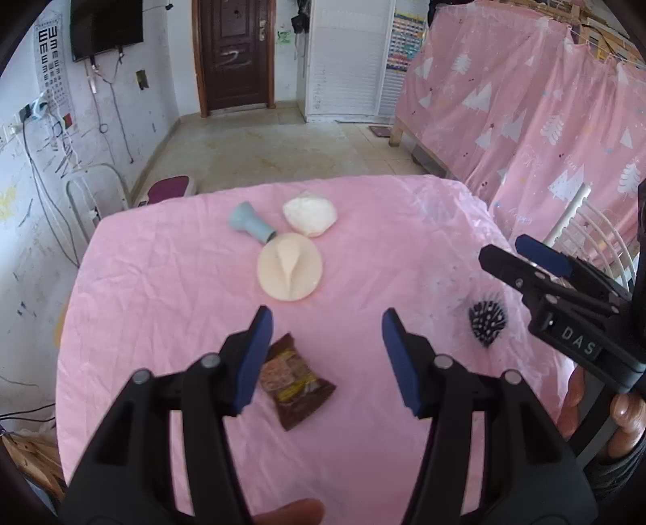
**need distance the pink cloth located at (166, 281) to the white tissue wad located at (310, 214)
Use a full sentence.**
The distance of the pink cloth located at (166, 281) from the white tissue wad located at (310, 214) is about 163 mm.

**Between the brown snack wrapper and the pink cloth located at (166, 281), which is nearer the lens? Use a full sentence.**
In this photo, of the pink cloth located at (166, 281) and the brown snack wrapper, the one closer to the camera is the brown snack wrapper.

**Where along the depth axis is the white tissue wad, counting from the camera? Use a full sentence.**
The depth at the white tissue wad is 247 mm.

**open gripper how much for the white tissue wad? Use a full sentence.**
In reality, the white tissue wad is 48 mm wide.

